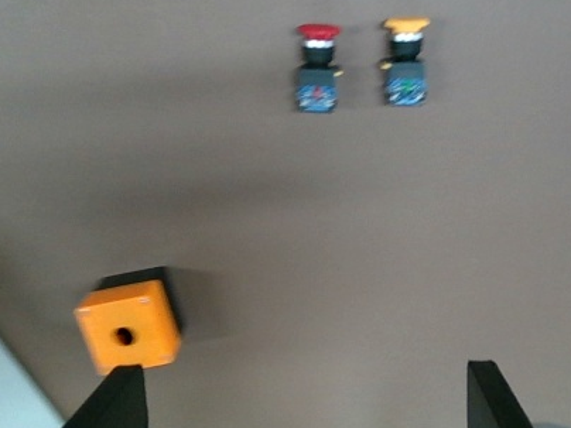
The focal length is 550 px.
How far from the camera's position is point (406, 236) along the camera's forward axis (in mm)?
565

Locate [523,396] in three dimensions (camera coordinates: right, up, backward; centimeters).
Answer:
(28.0, -21.4, -63.1)

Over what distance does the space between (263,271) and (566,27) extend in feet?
1.267

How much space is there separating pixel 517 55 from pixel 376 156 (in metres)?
0.165

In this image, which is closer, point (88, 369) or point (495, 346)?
point (495, 346)

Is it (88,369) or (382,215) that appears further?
(88,369)

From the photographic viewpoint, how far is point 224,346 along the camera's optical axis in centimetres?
62.8

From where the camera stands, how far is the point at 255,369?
0.637m

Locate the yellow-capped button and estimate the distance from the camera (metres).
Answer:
(404, 61), 0.482 metres

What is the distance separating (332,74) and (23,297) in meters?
0.407

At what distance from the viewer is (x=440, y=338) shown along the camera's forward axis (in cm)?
60.8

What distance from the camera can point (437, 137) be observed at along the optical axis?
1.719 ft

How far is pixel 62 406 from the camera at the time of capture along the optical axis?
2.192 feet

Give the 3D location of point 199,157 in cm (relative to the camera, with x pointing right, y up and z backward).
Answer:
(-8.3, 5.6, -54.8)

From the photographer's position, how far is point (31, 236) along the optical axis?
0.591m

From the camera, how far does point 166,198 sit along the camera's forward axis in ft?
1.859

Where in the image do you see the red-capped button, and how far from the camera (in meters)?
[315, 69], 0.482 meters

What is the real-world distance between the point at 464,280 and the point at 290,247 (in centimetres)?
19.0

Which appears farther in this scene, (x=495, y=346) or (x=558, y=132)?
(x=495, y=346)

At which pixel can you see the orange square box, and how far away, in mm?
[130,328], 552 mm
